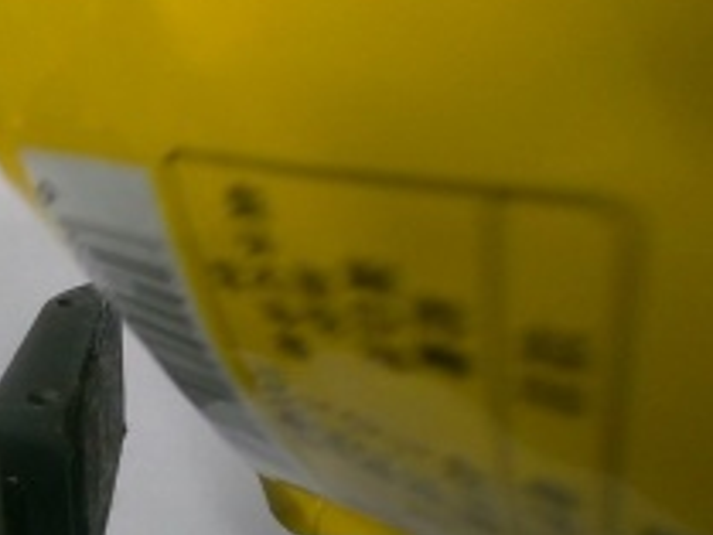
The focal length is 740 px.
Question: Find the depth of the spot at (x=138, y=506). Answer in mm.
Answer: Roughly 137 mm

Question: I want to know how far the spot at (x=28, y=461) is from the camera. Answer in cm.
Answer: Roughly 7.3 cm

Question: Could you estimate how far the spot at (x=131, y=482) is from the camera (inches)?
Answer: Roughly 5.5 in

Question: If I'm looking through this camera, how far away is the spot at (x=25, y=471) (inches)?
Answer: Roughly 2.9 in

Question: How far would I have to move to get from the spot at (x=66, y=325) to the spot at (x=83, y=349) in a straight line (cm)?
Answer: Roughly 0.8 cm

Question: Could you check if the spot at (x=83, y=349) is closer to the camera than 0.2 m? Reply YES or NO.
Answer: YES

